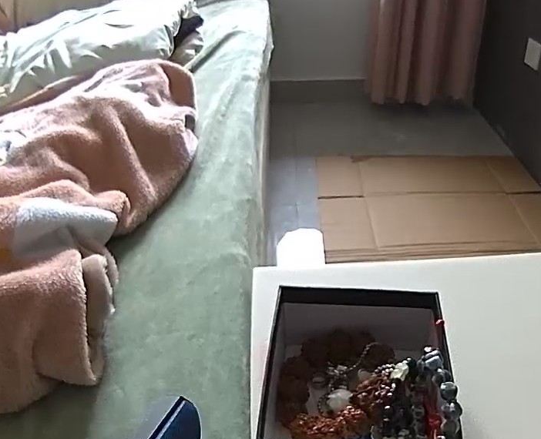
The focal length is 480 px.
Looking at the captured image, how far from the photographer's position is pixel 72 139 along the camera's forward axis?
46.8 centimetres

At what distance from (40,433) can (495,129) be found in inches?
66.15

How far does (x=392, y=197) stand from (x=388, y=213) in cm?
7.8

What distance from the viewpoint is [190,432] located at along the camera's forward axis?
0.105 m

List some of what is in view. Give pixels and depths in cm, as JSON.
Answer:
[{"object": "bed", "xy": [196, 267], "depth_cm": 41.0}]

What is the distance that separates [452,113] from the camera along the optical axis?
1712 millimetres

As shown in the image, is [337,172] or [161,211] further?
[337,172]

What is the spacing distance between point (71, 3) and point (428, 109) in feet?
4.759

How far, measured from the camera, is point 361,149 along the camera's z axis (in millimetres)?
1496

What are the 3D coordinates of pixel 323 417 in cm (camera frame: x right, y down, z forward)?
(2.7, 11.4, 25.7)

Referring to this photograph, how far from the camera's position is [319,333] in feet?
1.023

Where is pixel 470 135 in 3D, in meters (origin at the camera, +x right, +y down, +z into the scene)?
(0.692, -0.307, 1.553)

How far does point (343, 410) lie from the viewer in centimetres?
23.9

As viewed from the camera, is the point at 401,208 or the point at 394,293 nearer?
the point at 394,293

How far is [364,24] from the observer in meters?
1.644

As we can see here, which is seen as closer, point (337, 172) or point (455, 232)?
point (455, 232)

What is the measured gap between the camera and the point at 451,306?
347 mm

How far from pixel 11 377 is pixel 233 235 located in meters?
0.245
